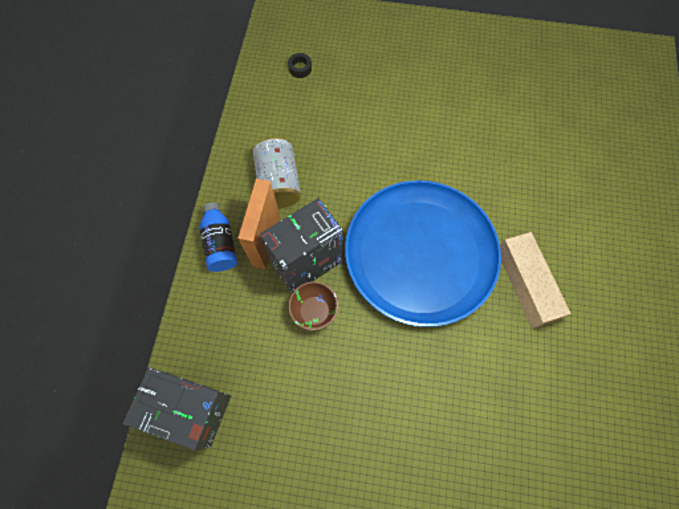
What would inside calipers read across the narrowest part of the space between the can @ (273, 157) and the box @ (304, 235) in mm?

71 mm

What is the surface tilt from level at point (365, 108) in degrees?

0°

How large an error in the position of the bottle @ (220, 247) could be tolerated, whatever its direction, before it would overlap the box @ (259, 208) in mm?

23 mm

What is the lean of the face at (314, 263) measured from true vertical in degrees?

0°

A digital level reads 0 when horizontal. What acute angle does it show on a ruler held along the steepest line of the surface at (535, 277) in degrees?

0°

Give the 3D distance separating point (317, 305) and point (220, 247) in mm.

192 mm

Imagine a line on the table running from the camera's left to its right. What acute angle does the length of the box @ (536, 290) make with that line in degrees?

73°

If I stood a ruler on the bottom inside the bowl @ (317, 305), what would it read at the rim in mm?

38 mm

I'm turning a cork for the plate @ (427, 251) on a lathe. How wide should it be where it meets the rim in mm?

261 mm

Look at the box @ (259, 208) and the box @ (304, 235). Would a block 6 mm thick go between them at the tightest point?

Yes

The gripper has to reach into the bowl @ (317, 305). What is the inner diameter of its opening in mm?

76 mm

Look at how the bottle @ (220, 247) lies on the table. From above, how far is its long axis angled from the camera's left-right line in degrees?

75°

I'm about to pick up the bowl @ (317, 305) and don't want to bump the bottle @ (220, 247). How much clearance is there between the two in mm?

117 mm

